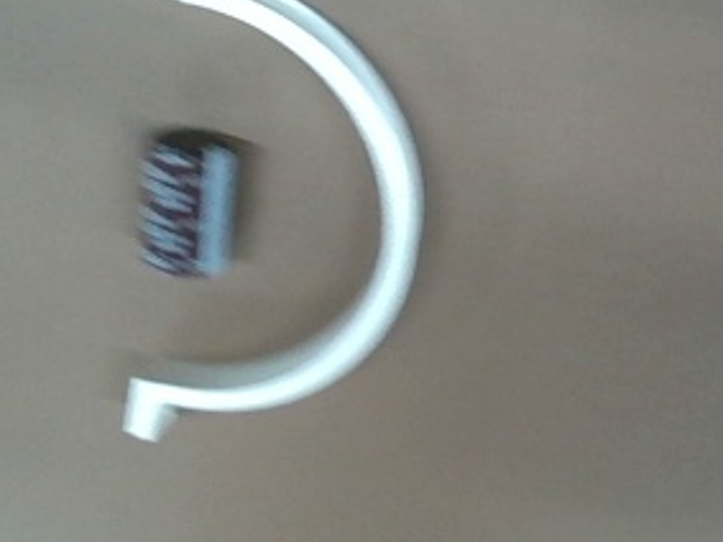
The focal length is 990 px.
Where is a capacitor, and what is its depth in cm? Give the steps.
Position in the image: (190, 200)
Edge pixels: (182, 277), (194, 132)
Size in pixels = √((194 − 182)² + (277 − 132)²) = 145 px
Physical size ≈ 5.1 cm
Depth = focal length × physical size ÷ size in pixels = 990 × 5.1 ÷ 145 = 34.8 cm
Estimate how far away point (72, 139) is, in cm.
35.9
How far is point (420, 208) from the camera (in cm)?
36.7
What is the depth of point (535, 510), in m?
0.424
